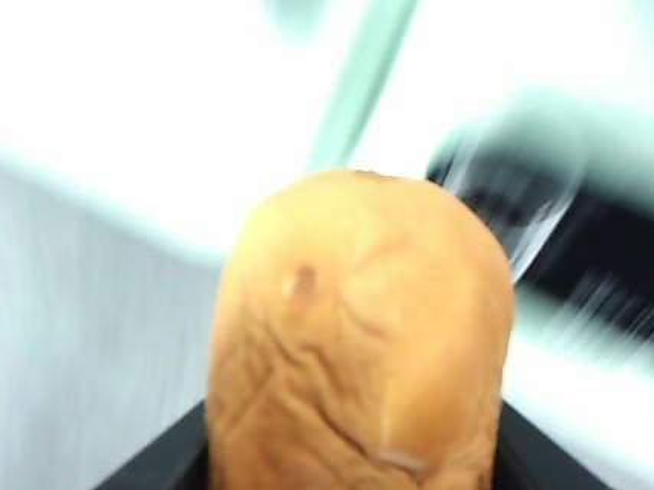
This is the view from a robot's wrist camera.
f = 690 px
Which is further off, the point at x=8, y=352 or the point at x=576, y=375? Answer: The point at x=8, y=352
From the camera's point of view, which is nearer: the point at x=446, y=155 or the point at x=389, y=377? Answer: The point at x=389, y=377
how far away is the point at x=538, y=271 from the camera in this shot Answer: 20.2 cm
Looking at this photo, what's the depth of the point at x=178, y=132? Answer: 19.9 cm
how far away is the point at x=530, y=215 from the camera in this shot Answer: 18.8 cm
